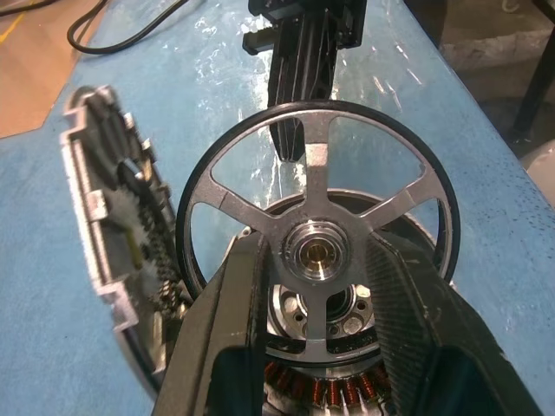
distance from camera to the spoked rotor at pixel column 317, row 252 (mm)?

101 mm from the camera.

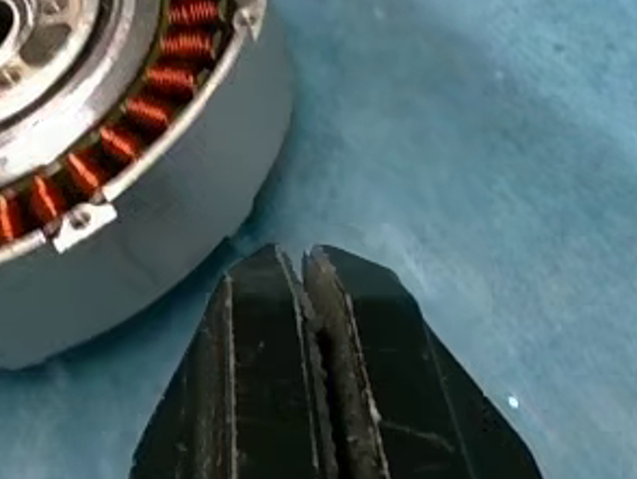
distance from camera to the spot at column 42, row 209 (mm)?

110 mm from the camera.

